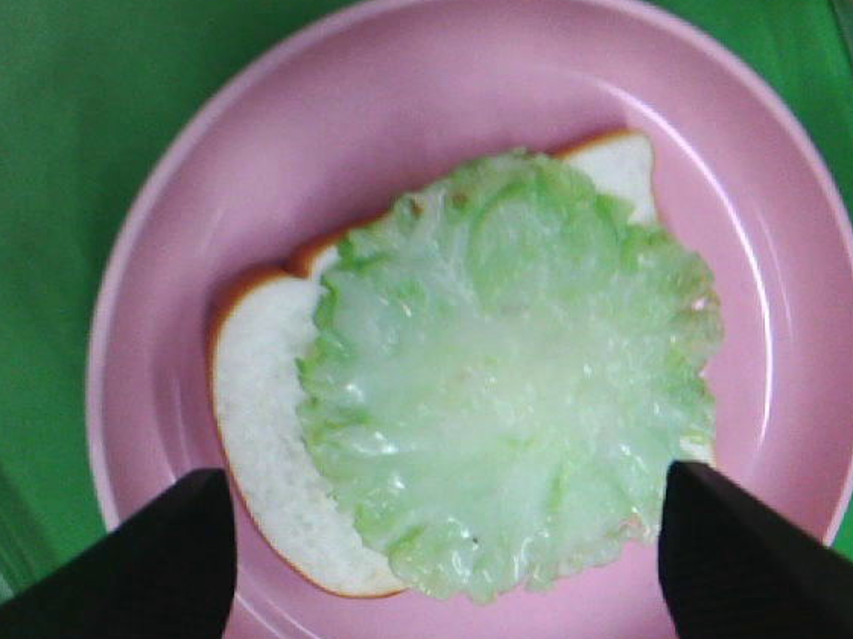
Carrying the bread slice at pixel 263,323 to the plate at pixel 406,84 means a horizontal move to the right in the frame.
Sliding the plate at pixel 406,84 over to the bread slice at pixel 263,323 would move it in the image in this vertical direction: down.
